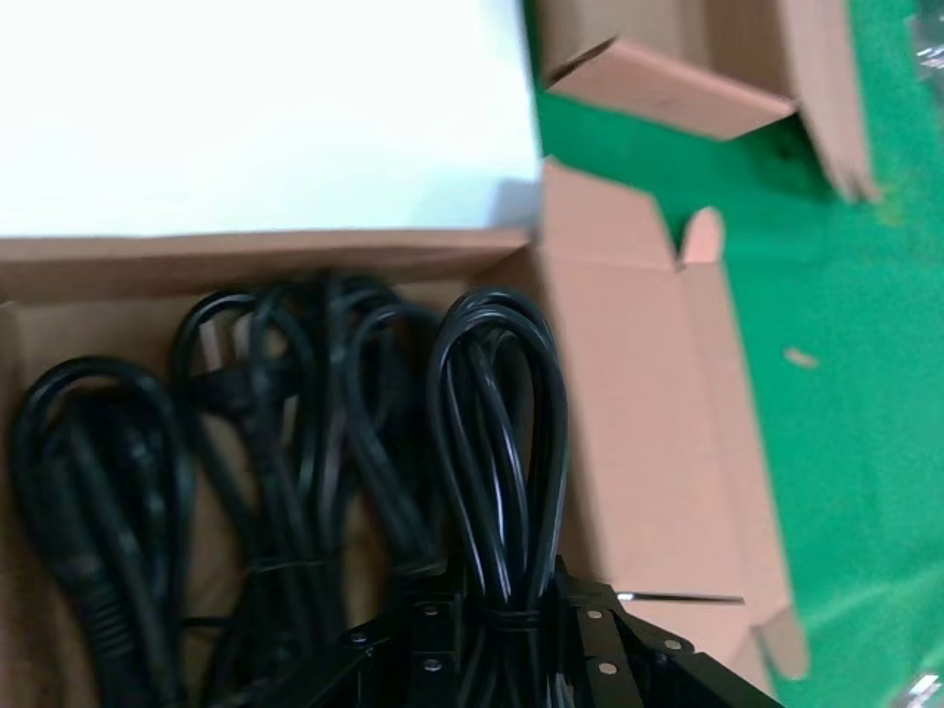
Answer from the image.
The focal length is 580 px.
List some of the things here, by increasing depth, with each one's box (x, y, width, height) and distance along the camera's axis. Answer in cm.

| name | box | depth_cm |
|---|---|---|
| brown cardboard box | [0, 162, 804, 546] | 30.0 |
| brown cardboard box | [538, 0, 338, 199] | 42.0 |

